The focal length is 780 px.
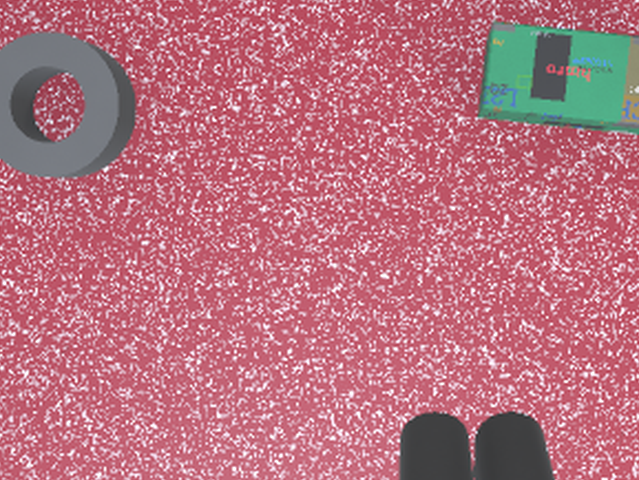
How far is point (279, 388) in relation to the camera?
35.4 centimetres

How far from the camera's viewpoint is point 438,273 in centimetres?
33.9

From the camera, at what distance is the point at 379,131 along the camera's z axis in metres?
0.339

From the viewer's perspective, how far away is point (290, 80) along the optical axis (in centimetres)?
34.4

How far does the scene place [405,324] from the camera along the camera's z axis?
0.343 metres

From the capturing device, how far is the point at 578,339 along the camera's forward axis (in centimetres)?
33.2

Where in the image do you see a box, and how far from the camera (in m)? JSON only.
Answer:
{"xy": [587, 80], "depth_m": 0.282}

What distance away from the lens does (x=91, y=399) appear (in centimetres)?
36.8

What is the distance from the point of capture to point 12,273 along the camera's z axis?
0.369m
